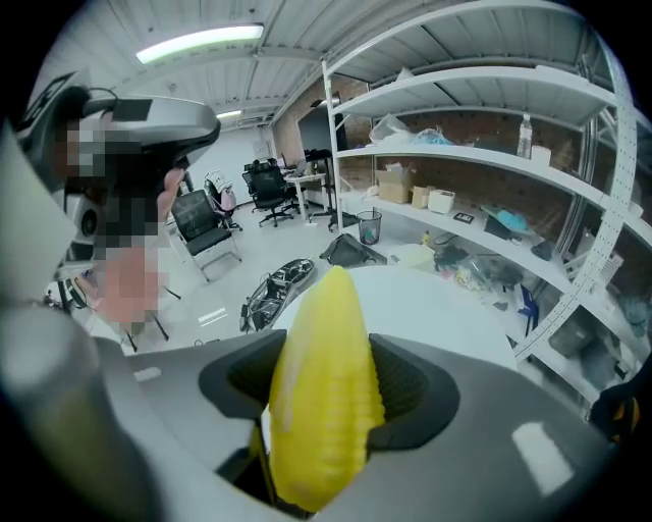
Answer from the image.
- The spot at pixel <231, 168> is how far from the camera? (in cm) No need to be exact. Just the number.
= 390
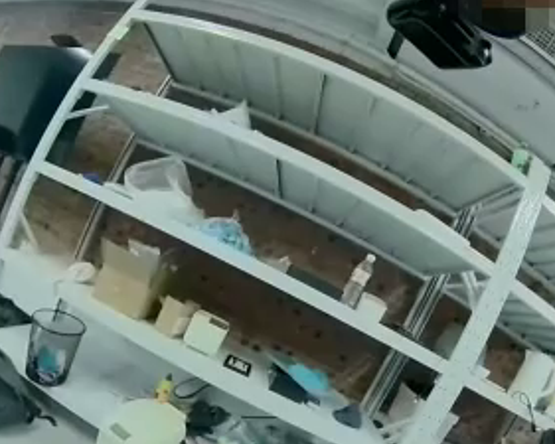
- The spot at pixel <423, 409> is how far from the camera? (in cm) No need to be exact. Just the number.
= 84
